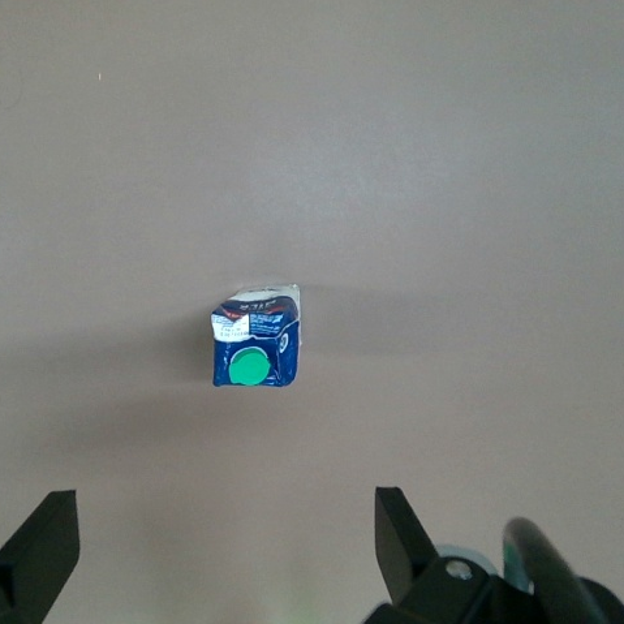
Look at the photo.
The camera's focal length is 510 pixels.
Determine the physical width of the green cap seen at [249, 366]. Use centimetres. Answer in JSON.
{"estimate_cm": 3.3}
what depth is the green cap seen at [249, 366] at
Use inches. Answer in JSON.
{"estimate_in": 16.7}
